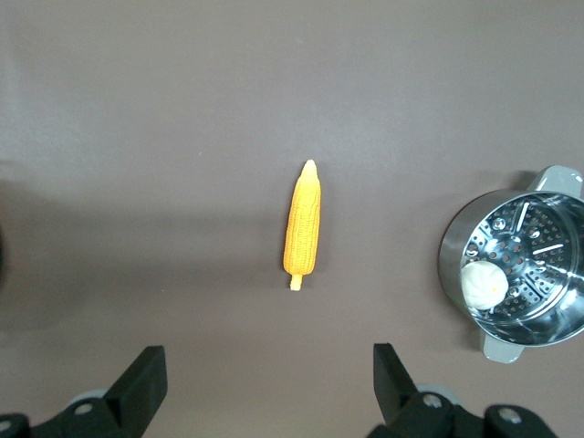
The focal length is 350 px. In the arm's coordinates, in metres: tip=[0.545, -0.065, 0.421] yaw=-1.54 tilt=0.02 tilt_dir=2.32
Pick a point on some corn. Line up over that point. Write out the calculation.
Corn: at (303, 221)
Where the gripper would land: (288, 226)
Gap right in the image ≈ 0.022 m
Gap up in the image ≈ 0.009 m
Image right, in the arm's axes = (cos(yaw), sin(yaw)) = (cos(-1.54), sin(-1.54)) = (0.031, -1.000)
Image up, in the arm's axes = (-sin(yaw), cos(yaw)) = (1.000, 0.031)
Move = gap right × image right + gap up × image up = 0.022 × (0.031, -1.000) + 0.009 × (1.000, 0.031) = (0.010, -0.022) m
Target = tip + move = (0.545, -0.065) + (0.010, -0.022) = (0.555, -0.087) m
Length of the move = √(0.010² + (-0.022)²) = 0.024 m
Already lined up (within 0.02 m)? 0.024 ≥ 0.02, so no
